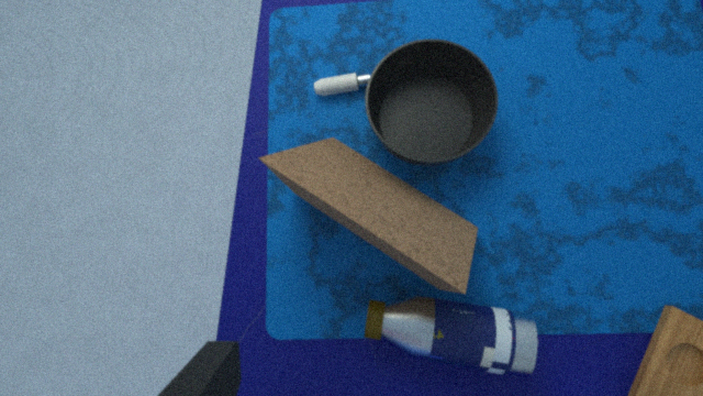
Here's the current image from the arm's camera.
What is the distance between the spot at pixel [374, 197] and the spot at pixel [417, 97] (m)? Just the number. 0.132
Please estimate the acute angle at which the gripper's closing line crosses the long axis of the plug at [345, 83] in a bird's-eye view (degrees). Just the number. 8
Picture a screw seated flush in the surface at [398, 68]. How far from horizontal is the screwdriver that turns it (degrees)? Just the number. 15
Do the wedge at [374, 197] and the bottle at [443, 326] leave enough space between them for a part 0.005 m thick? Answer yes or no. Yes
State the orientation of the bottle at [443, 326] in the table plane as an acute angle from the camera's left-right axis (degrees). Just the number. 9
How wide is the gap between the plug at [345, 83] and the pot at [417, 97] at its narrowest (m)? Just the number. 0.013
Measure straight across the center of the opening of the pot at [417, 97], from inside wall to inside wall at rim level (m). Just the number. 0.105
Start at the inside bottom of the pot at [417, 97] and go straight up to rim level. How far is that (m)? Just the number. 0.043
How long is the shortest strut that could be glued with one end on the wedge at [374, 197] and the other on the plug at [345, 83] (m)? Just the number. 0.041
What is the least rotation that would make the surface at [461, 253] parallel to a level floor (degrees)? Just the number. 61
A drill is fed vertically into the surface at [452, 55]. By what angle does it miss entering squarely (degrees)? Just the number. 82
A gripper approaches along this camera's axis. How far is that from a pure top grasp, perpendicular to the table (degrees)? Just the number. 12
